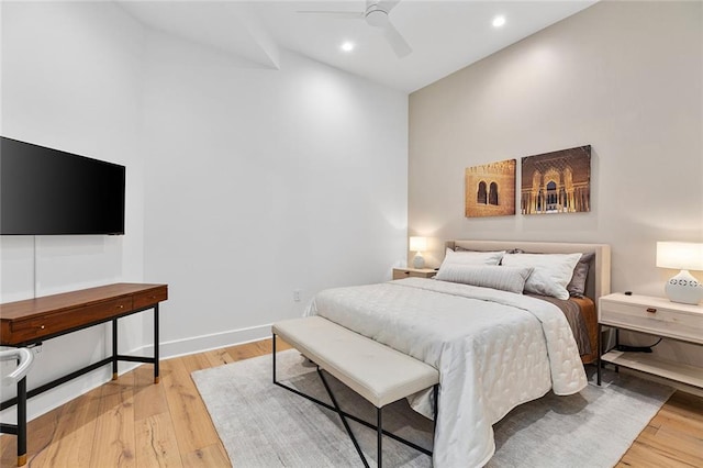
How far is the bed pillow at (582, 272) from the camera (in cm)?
288.1
